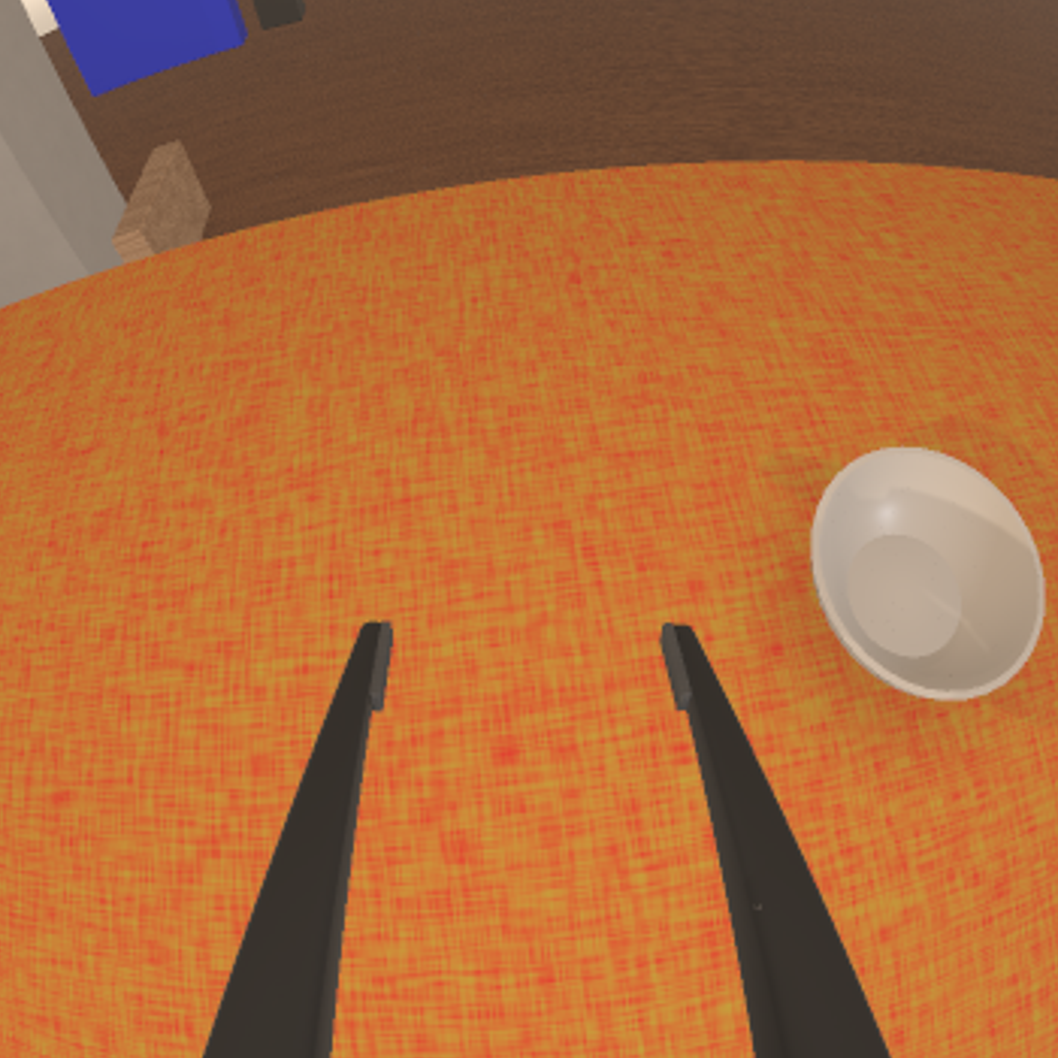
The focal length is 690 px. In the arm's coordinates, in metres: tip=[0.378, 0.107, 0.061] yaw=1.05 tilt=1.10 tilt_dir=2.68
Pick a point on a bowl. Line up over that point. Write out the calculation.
Bowl: pixel (926, 572)
Spot straight below the gripper: (542, 706)
Offset right in the picture ≈ 0.156 m
Offset up in the picture ≈ 0.041 m
Picture right, in the arm's axes = (cos(yaw), sin(yaw)) = (cos(1.05), sin(1.05)) = (0.498, 0.867)
Picture up, in the arm's axes = (-sin(yaw), cos(yaw)) = (-0.867, 0.498)
Move = offset right × picture right + offset up × picture up = 0.156 × (0.498, 0.867) + 0.041 × (-0.867, 0.498) = (0.042, 0.156) m
Target = tip + move = (0.378, 0.107) + (0.042, 0.156) = (0.420, 0.263) m
Length of the move = √(0.042² + 0.156²) = 0.162 m
Lined up already (within 0.02 m)? 0.162 ≥ 0.02, so no
